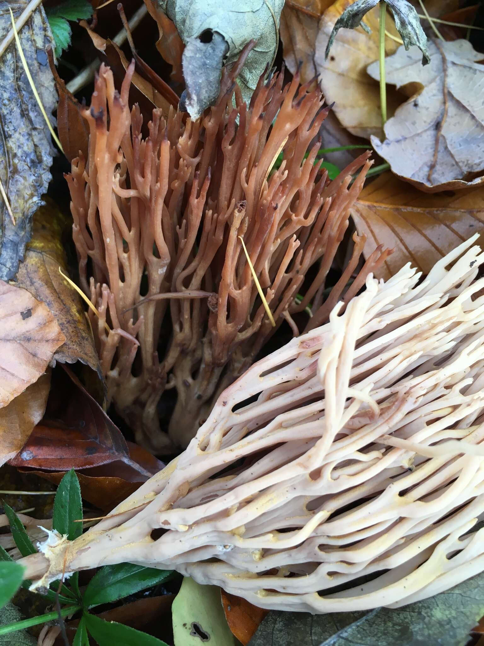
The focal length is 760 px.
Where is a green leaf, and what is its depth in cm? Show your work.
Position in the image: (121, 583)
Edge pixels: (84, 593), (170, 570)
Apparent size = √((170 - 84)² + (593 - 570)²) = 89 px
Actual size ≈ 1.8 cm
Depth = focal length × actual size / apparent size = 760 × 1.8 / 89 = 15.4 cm
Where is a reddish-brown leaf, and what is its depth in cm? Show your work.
Position in the image: (80, 436)
Edge pixels: (44, 416), (151, 475)
Apparent size = √((151 - 44)² + (475 - 416)²) = 122 px
Actual size ≈ 2.7 cm
Depth = focal length × actual size / apparent size = 760 × 2.7 / 122 = 16.8 cm
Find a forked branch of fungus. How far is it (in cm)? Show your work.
Position in the image: (199, 243)
Edge pixels: (138, 440), (261, 78)
Apparent size = √((261 - 138)² + (440 - 78)²) = 382 px
Actual size ≈ 8.1 cm
Depth = focal length × actual size / apparent size = 760 × 8.1 / 382 = 16.1 cm
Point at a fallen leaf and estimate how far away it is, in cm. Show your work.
Position in the image: (57, 285)
Edge pixels: (36, 212), (99, 374)
Apparent size = √((99 - 36)² + (374 - 212)²) = 174 px
Actual size ≈ 3.9 cm
Depth = focal length × actual size / apparent size = 760 × 3.9 / 174 = 17.0 cm
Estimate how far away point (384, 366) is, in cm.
14.5
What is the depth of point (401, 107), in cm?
20.6
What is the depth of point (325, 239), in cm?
16.8
